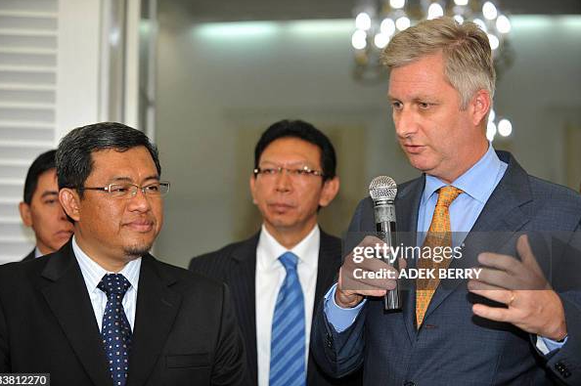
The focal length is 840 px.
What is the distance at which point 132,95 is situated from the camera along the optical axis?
4.15 m

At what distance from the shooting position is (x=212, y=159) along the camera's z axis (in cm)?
691

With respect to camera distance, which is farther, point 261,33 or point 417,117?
point 261,33

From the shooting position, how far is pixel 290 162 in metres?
3.64

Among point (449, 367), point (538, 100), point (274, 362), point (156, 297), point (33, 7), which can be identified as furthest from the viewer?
point (538, 100)

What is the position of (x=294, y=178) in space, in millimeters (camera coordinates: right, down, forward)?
(19, -63, 3615)

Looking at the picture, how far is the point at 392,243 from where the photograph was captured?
2.09 metres

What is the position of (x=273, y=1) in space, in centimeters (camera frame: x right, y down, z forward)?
(-14, -160, 697)

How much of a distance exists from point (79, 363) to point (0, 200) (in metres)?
1.75

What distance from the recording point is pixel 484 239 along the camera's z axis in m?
2.06

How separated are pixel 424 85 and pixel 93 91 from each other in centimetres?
203

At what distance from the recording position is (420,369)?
2217mm

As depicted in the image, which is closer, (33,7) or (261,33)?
(33,7)

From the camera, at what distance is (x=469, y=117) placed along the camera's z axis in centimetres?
234

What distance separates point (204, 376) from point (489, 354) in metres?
0.86

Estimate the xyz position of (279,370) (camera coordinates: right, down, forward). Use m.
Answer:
(-0.04, 0.69, 3.23)

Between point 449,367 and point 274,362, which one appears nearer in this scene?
point 449,367

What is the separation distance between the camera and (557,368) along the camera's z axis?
2.04 m

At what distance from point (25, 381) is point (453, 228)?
126 cm

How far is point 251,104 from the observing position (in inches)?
276

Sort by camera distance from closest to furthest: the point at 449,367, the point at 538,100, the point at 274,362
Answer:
the point at 449,367, the point at 274,362, the point at 538,100

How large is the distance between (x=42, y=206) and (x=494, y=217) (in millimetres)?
2100

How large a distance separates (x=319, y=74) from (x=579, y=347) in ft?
17.1
